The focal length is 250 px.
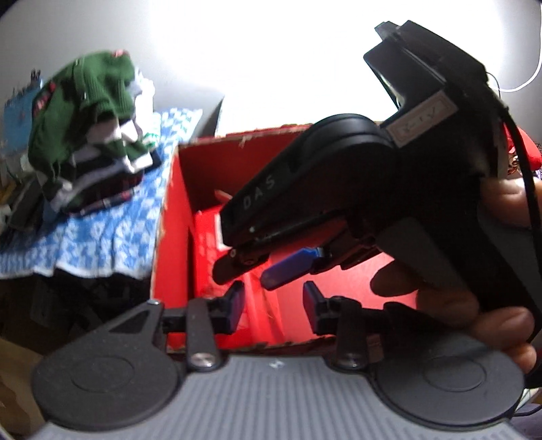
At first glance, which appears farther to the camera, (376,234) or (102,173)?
(102,173)

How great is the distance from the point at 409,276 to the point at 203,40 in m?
0.634

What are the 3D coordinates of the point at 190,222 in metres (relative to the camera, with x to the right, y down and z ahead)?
(-0.087, -0.003, 0.235)

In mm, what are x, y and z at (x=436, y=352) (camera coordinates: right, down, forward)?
(45, 36, 55)

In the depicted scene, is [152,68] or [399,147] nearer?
[399,147]

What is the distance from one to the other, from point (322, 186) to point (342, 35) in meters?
0.619

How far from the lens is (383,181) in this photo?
0.086 m

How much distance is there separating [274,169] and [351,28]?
0.622m

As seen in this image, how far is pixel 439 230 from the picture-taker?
8.1cm

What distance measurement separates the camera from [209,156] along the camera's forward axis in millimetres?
224

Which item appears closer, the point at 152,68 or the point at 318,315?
the point at 318,315

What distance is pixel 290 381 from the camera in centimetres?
5.3

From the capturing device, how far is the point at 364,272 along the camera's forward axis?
0.267 metres

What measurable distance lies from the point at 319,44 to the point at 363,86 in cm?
15.7

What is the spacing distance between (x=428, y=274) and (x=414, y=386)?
0.183 feet

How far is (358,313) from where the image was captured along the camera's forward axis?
0.089 m

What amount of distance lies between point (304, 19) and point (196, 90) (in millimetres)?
330

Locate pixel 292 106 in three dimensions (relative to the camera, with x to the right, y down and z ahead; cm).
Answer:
(2.7, -25.5, 49.6)

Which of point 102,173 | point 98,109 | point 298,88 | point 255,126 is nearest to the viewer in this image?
point 98,109

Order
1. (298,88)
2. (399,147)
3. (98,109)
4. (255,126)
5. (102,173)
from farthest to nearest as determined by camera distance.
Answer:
(298,88) > (255,126) > (102,173) > (98,109) > (399,147)

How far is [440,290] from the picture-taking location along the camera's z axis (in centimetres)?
8.5

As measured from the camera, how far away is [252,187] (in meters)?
0.099

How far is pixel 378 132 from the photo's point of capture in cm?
7.3
